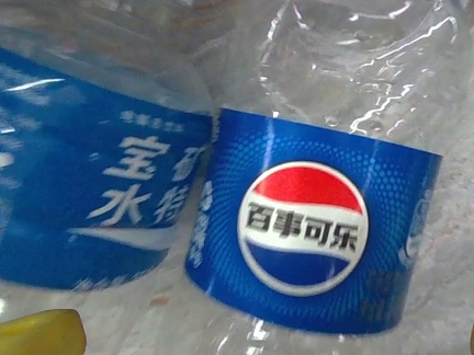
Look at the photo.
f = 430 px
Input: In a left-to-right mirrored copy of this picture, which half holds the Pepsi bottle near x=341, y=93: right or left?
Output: Left.
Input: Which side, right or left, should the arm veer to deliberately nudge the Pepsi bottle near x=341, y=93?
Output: Right.
